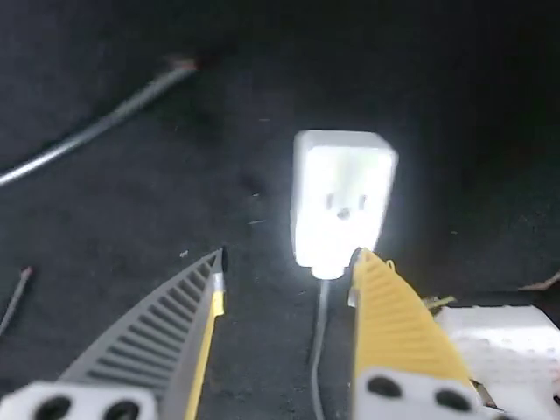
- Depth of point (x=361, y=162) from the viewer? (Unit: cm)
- 13.9 centimetres.
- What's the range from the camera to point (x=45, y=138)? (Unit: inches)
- 5.7 inches.
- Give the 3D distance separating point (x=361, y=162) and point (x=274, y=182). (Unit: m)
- 0.036 metres.
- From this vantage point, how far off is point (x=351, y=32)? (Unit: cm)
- 13.4 centimetres.
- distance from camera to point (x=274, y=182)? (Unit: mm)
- 158 millimetres.
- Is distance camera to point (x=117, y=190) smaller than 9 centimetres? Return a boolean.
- False
